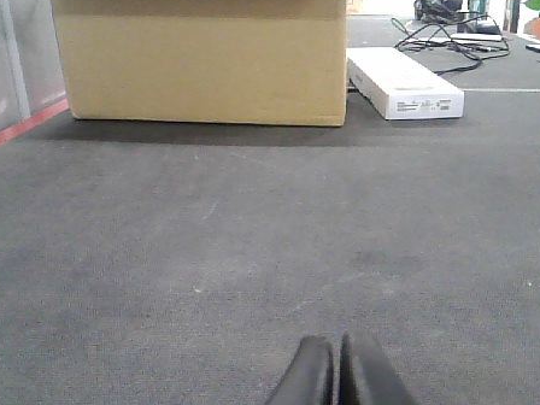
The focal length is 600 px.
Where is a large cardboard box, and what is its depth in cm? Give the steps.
Position in the image: (198, 41)
Endpoints: (58, 44), (346, 44)
Size in pixels = 346 − 58 = 288 px
Real size ≈ 45.2 cm
Depth = focal length × real size ÷ size in pixels = 600 × 45.2 ÷ 288 = 94.2 cm
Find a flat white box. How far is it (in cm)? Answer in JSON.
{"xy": [404, 83], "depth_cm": 111.0}
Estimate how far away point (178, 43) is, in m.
0.940
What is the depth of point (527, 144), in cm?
91.5
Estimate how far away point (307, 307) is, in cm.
47.0
